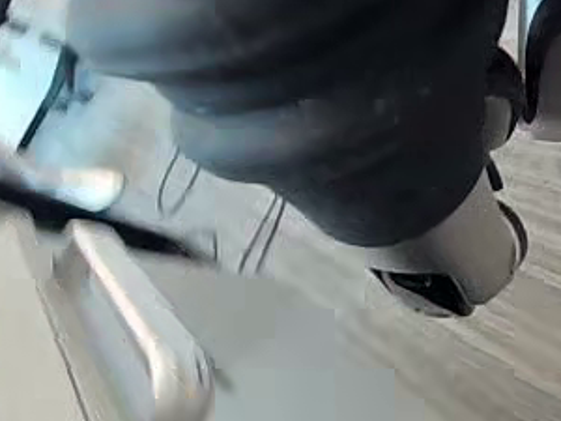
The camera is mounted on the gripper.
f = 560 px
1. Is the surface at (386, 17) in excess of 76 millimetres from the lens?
no
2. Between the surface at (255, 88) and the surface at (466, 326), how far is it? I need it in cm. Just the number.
70
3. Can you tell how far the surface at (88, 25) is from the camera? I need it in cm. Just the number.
7
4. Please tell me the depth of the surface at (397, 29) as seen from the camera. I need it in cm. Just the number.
6
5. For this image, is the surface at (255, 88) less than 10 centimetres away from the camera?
yes
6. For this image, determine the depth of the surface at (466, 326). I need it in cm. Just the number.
70
